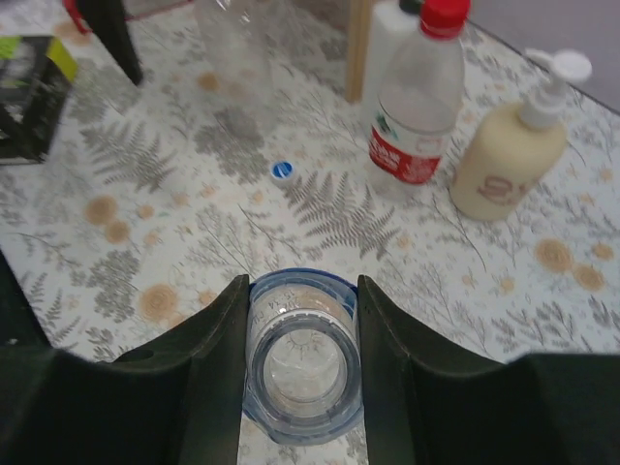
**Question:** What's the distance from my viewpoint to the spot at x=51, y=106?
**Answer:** The picture puts the spot at x=51, y=106 at a depth of 50.3 centimetres.

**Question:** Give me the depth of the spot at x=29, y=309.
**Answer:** The depth of the spot at x=29, y=309 is 41.0 centimetres.

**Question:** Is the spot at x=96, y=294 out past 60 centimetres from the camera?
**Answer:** No

